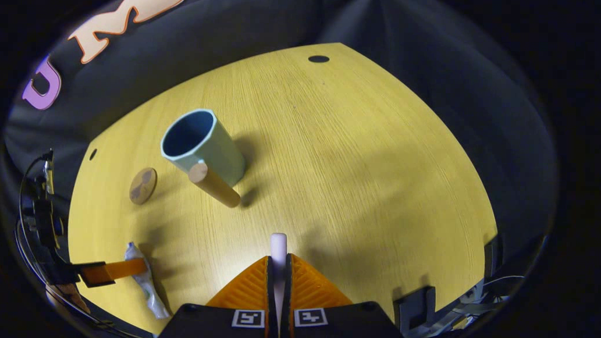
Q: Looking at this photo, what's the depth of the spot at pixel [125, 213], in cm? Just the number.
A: 23.6
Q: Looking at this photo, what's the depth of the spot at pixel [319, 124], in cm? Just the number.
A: 28.9
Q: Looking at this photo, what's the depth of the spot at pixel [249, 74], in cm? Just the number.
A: 40.8
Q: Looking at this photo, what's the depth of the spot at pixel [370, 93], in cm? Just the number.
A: 32.2
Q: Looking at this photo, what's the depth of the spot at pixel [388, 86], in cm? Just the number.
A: 33.4
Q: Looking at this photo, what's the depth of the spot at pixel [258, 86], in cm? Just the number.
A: 36.8
